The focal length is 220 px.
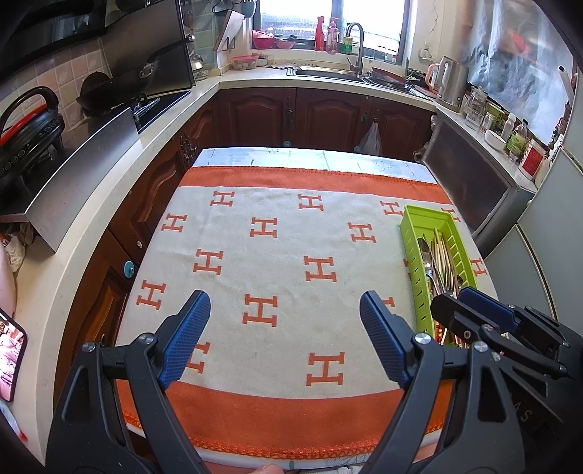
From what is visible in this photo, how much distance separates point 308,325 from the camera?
28.0 centimetres

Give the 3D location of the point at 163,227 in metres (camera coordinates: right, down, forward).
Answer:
(-0.233, -0.002, 0.383)

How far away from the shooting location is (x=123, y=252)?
376mm

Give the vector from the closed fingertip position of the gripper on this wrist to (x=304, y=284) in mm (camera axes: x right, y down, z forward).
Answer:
(28, 47, 191)

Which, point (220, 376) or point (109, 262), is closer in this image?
point (220, 376)

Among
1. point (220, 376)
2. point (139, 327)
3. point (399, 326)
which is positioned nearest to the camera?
point (399, 326)

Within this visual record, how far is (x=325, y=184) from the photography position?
477mm

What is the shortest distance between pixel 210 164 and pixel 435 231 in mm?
542

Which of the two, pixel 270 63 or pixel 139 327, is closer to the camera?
pixel 139 327

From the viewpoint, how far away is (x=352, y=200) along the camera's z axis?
446 millimetres

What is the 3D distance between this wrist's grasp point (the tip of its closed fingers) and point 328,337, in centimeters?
18.5

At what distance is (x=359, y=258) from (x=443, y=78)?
3.944 feet

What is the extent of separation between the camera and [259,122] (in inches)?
38.59

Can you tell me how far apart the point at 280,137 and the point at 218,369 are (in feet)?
3.37

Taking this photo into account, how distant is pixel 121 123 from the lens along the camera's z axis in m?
0.36

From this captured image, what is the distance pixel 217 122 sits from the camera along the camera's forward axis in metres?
0.93

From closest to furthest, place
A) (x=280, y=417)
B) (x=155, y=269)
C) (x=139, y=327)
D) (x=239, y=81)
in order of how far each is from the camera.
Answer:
(x=280, y=417) < (x=139, y=327) < (x=155, y=269) < (x=239, y=81)

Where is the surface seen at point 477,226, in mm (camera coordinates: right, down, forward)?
(758, -9, 642)

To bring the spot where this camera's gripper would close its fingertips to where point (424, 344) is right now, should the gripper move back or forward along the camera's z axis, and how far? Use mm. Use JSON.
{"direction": "back", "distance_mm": 63}

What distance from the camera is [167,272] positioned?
1.057 ft

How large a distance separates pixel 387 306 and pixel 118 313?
19.72 inches

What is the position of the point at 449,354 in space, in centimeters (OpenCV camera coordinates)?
(6.5, 5.0, 6.1)

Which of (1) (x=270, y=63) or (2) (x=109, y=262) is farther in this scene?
(1) (x=270, y=63)

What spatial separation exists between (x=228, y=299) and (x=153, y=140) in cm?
40.2

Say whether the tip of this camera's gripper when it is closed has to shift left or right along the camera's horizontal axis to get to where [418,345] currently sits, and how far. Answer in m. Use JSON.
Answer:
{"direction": "right", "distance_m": 0.052}

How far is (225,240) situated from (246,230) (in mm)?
42

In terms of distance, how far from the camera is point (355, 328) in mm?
276
